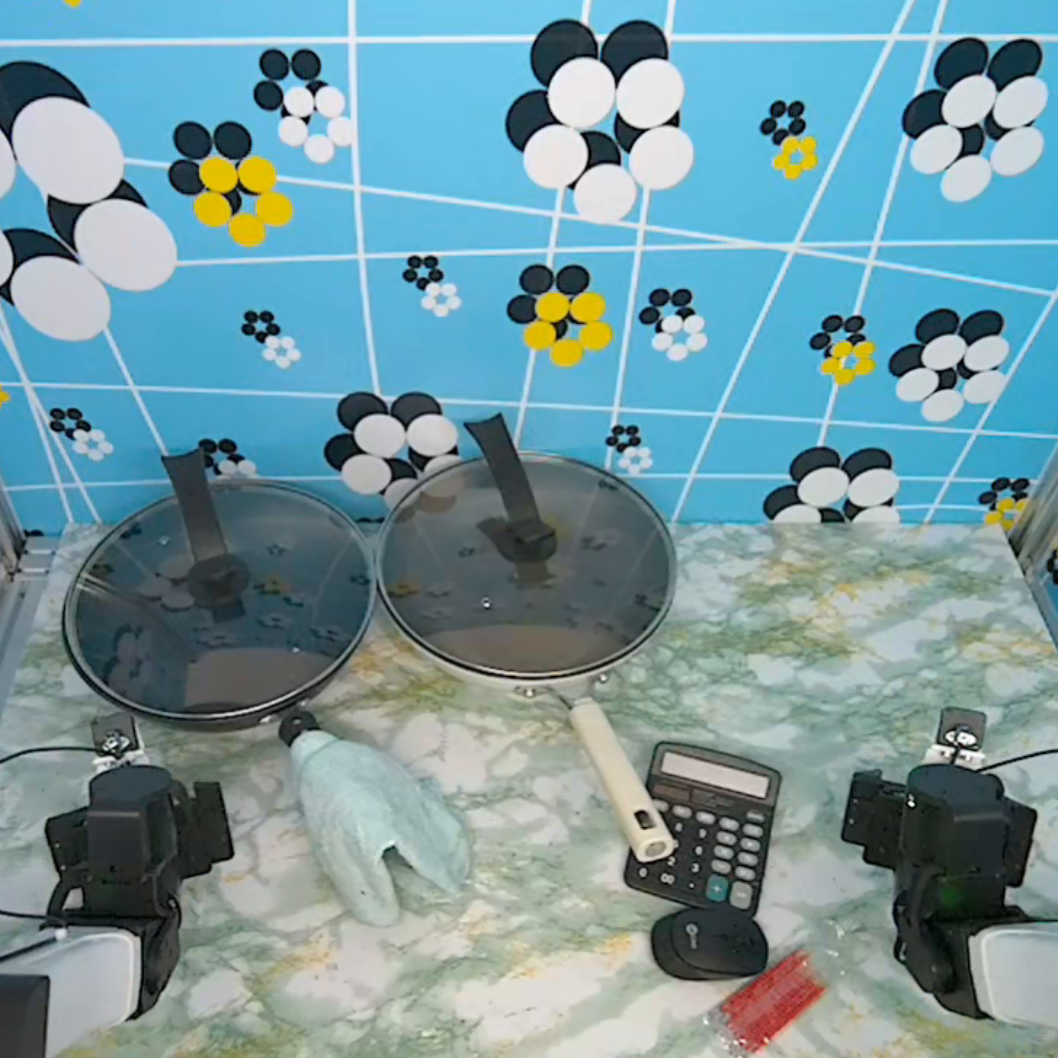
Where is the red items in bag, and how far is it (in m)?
(760, 1010), 0.878 m
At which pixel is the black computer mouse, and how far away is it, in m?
(702, 942), 0.895 m
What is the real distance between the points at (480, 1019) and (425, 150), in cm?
74.1
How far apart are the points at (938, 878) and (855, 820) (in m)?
0.17
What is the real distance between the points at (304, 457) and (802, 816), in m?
0.64
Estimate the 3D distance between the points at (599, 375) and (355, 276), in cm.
27.4
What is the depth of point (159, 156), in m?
0.93
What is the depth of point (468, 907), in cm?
95.3
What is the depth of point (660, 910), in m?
0.94
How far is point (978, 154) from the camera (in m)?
0.93
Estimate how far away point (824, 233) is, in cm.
98.5
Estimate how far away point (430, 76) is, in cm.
88.1
